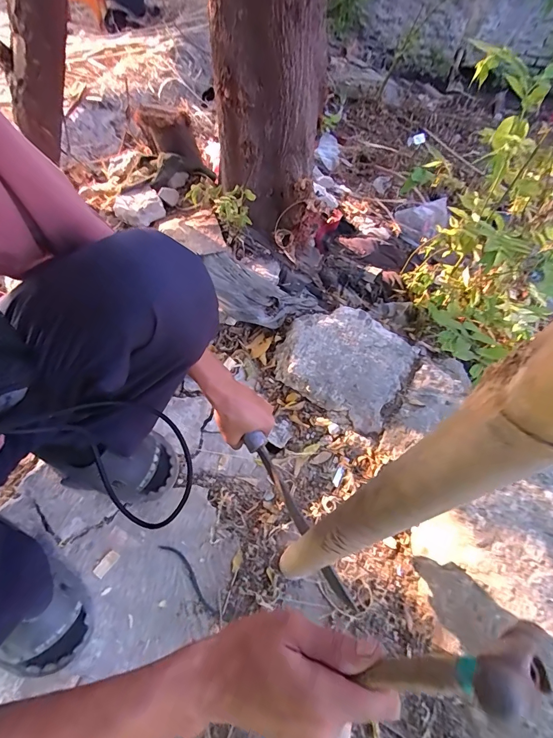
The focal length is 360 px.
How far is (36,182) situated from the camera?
0.307 m

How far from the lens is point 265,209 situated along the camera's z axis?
84.9cm

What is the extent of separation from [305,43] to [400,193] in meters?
1.483

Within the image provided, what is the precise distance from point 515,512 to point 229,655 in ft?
1.946

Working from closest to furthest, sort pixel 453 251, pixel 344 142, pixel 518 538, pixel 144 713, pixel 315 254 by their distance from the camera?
pixel 144 713 → pixel 518 538 → pixel 315 254 → pixel 453 251 → pixel 344 142

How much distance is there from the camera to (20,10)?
2.059ft

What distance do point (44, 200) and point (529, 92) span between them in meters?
1.037

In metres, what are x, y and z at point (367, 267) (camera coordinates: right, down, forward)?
(0.287, -0.320, 1.142)

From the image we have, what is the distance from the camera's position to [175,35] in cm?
200.9

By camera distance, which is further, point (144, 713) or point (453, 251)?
point (453, 251)

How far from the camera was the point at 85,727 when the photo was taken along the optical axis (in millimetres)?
240

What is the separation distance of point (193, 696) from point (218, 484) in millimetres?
462

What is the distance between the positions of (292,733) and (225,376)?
0.381 metres

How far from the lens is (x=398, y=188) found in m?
1.955

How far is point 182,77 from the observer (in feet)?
6.066

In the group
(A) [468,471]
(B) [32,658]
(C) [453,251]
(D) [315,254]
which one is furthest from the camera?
(C) [453,251]

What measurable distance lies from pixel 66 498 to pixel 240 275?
53.6 cm

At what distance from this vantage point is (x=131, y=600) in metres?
0.605

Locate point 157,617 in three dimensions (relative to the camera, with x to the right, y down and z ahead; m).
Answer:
(-0.197, 0.412, 0.600)

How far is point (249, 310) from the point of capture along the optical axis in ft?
2.570

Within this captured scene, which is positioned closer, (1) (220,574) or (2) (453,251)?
(1) (220,574)

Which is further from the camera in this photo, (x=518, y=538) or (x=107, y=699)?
(x=518, y=538)

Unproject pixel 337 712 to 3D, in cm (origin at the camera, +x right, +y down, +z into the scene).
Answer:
(3.9, 21.8, 23.0)
